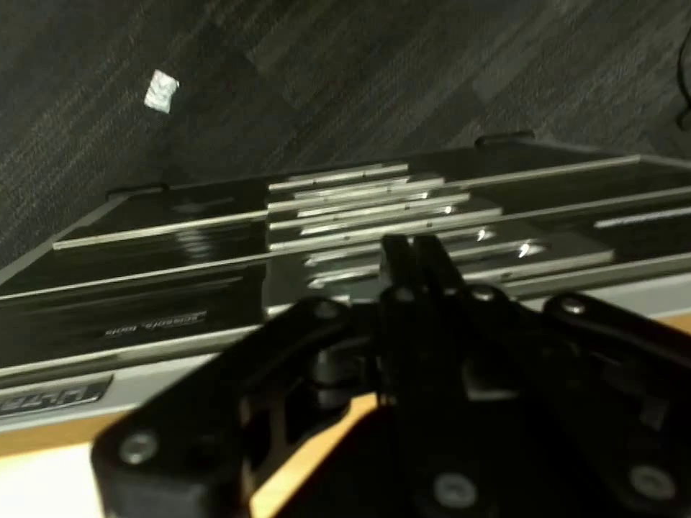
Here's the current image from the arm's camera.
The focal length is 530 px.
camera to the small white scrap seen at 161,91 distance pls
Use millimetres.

Close to 968 millimetres.

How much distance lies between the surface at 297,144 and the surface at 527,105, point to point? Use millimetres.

Around 474 millimetres, point to point.

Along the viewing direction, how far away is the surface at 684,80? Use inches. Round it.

The depth is 43 inches.

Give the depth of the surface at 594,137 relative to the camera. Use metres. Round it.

Its depth is about 1.11 metres.

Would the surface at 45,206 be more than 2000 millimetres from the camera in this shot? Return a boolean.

False

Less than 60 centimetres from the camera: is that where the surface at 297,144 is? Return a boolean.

False

